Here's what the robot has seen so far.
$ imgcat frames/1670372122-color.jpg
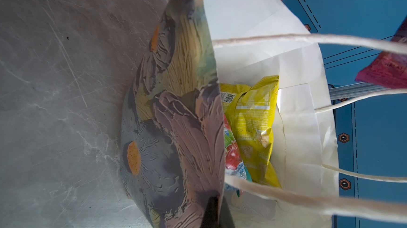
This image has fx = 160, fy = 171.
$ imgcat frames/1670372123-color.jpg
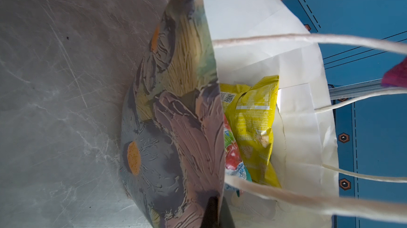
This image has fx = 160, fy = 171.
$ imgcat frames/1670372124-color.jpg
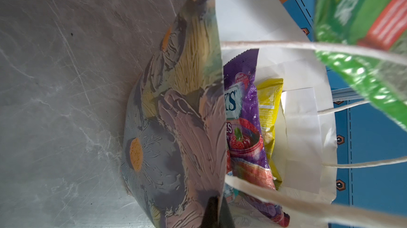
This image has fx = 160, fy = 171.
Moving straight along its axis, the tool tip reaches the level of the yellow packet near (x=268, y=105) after 15.0cm.
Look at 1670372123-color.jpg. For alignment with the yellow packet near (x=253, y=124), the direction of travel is right.
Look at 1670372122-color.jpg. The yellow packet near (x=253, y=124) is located 11.8cm from the end effector's fingertips.
